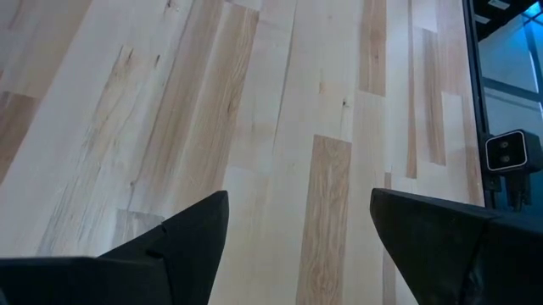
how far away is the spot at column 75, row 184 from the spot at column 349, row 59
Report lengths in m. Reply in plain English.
Straight-line distance, the spot at column 349, row 59 to the spot at column 75, row 184: 0.334 m.
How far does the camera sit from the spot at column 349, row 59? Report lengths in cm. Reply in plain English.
The range from the camera to the spot at column 349, row 59 is 35.9 cm.
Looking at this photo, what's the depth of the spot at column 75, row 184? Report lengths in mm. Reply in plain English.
The spot at column 75, row 184 sits 238 mm from the camera.
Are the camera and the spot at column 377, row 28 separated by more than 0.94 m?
no
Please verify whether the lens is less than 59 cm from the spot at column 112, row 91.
yes
